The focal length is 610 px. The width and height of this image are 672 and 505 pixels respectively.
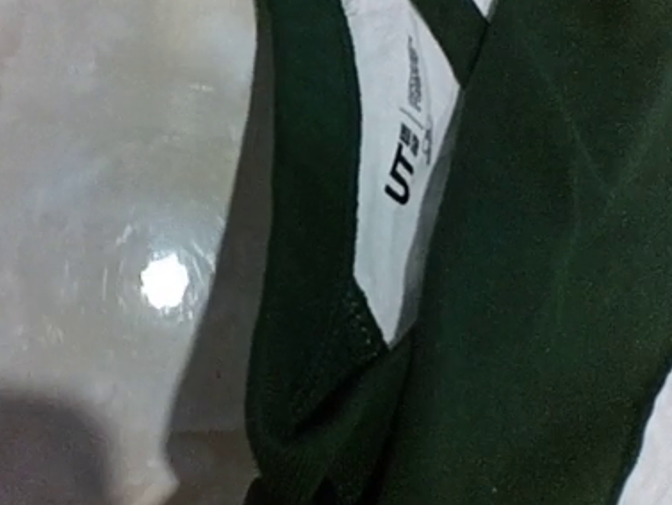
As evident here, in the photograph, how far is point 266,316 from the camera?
0.153 m

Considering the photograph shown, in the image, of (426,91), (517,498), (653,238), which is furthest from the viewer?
(653,238)

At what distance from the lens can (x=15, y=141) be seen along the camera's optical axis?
5.46 inches

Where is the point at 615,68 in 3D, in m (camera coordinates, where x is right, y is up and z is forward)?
(0.115, 0.072, 0.222)

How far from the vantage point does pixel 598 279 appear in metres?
0.197

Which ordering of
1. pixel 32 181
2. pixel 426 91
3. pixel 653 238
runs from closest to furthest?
pixel 32 181 → pixel 426 91 → pixel 653 238

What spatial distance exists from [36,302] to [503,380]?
13.1 cm

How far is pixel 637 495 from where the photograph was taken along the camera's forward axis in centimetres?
18.7

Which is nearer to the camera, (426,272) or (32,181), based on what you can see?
(32,181)

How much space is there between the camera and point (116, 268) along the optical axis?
143 mm

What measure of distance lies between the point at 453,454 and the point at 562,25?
0.165 m

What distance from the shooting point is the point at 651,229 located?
0.212 metres

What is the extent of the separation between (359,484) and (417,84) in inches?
4.74

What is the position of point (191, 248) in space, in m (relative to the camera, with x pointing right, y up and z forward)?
(-0.037, 0.001, 0.151)

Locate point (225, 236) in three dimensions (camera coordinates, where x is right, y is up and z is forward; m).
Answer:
(-0.028, 0.004, 0.155)

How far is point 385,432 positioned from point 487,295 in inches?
2.09

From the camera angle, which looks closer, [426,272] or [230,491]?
[230,491]

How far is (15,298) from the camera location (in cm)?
13.2

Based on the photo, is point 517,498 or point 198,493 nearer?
point 198,493

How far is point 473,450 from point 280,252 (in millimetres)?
78

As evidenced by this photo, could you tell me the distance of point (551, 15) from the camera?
21.7 centimetres

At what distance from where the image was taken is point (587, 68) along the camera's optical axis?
217 millimetres

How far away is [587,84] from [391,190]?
10.1 centimetres
